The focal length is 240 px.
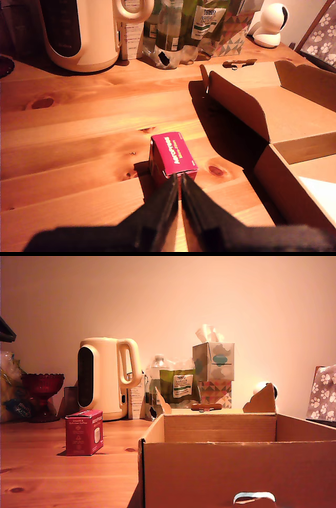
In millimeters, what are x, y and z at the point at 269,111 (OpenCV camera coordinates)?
(185, -31, 440)

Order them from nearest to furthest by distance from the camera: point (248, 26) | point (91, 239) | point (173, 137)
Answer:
point (91, 239) → point (173, 137) → point (248, 26)

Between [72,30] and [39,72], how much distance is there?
13.5 centimetres

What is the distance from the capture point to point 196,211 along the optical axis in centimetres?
8.6

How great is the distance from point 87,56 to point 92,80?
0.051 m

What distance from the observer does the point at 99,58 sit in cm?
47.6

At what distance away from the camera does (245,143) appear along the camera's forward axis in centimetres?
41.6

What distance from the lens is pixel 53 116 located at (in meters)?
0.405

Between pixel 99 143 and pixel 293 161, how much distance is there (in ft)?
1.033

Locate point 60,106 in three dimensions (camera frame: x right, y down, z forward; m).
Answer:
(-0.193, -0.039, 0.425)

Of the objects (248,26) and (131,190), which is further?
(248,26)

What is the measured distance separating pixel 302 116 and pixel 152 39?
0.347 meters

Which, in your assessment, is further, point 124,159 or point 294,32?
point 294,32

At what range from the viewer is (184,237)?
281 mm

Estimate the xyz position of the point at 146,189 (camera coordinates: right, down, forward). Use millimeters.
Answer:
(-31, 85, 325)

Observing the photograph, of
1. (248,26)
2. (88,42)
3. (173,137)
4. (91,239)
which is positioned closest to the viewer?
(91,239)

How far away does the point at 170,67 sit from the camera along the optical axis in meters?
0.561

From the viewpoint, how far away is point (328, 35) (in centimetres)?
70.6

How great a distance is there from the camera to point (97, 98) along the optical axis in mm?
453

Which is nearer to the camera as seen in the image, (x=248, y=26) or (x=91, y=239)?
(x=91, y=239)

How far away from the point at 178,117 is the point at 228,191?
0.543ft

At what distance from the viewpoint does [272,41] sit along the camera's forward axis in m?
0.718

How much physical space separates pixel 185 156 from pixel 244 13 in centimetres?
44.3
